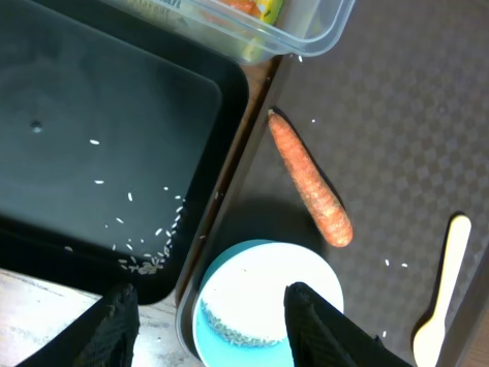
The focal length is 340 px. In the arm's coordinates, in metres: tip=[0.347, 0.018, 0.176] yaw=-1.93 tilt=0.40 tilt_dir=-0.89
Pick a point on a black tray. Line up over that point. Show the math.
Black tray: pixel (13, 79)
Going straight down, the gripper lands at: (159, 198)
Gap right in the picture ~ -0.104 m
Gap up in the picture ~ 0.090 m
Picture right, in the arm's axes = (cos(yaw), sin(yaw)) = (cos(-1.93), sin(-1.93)) = (-0.352, -0.936)
Picture up, in the arm's axes = (-sin(yaw), cos(yaw)) = (0.936, -0.352)
Move = gap right * picture right + gap up * picture up = -0.104 * (-0.352, -0.936) + 0.090 * (0.936, -0.352) = (0.121, 0.066) m
Goal = tip + move = (0.347, 0.018) + (0.121, 0.066) = (0.468, 0.084) m
Distance to move = sqrt(0.121**2 + 0.066**2) = 0.138 m
Lined up before the move (within 0.02 m)? 0.138 >= 0.02, so no
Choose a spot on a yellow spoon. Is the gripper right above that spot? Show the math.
Yellow spoon: pixel (429, 336)
Going straight down, the gripper lands at: (159, 198)
Gap right in the picture ~ 0.267 m
Gap up in the picture ~ -0.144 m
Picture right, in the arm's axes = (cos(yaw), sin(yaw)) = (cos(-1.93), sin(-1.93)) = (-0.352, -0.936)
Picture up, in the arm's axes = (-sin(yaw), cos(yaw)) = (0.936, -0.352)
Move = gap right * picture right + gap up * picture up = 0.267 * (-0.352, -0.936) + (-0.144) * (0.936, -0.352) = (-0.229, -0.199) m
Goal = tip + move = (0.347, 0.018) + (-0.229, -0.199) = (0.118, -0.181) m
Distance to move = sqrt((-0.229)**2 + (-0.199)**2) = 0.303 m
Lined up (within 0.02 m)? 0.303 >= 0.02, so no
